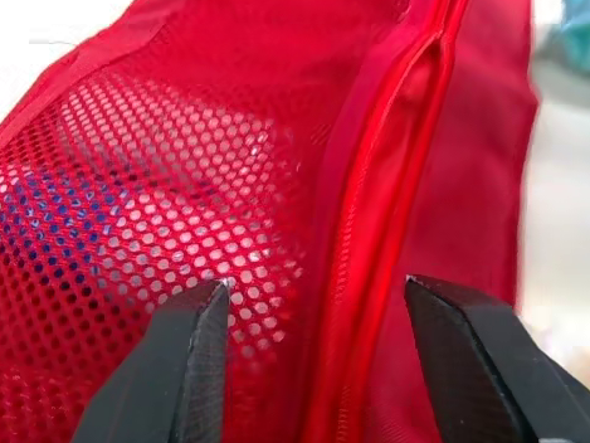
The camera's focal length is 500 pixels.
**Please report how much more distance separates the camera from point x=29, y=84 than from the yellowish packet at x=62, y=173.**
I don't see a yellowish packet.

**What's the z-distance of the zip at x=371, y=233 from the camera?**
12.5 cm

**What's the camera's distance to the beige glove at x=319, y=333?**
This image doesn't seem to have a beige glove in it.

